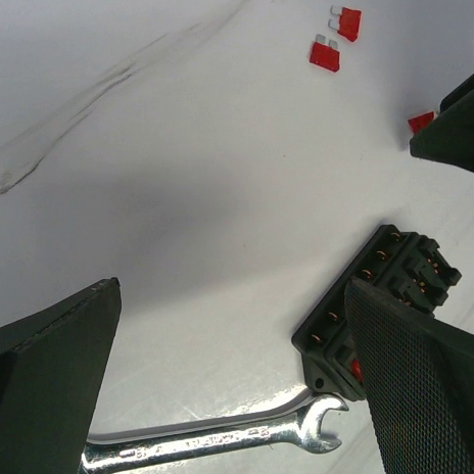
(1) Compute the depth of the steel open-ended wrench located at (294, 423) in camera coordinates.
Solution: 21.2 centimetres
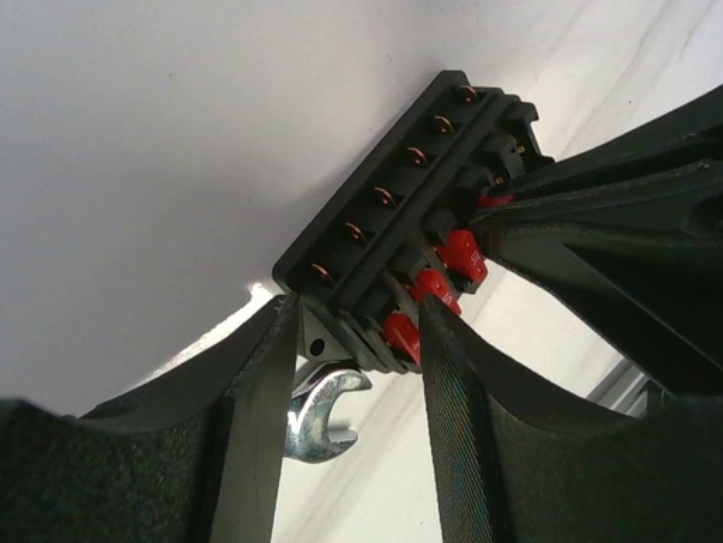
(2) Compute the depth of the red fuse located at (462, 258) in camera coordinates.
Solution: 15.9 centimetres
